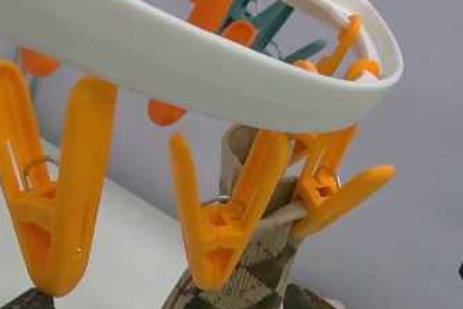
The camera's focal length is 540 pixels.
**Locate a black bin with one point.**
Black bin not found.

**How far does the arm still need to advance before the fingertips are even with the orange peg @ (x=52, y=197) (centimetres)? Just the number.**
0.5

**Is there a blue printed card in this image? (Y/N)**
N.

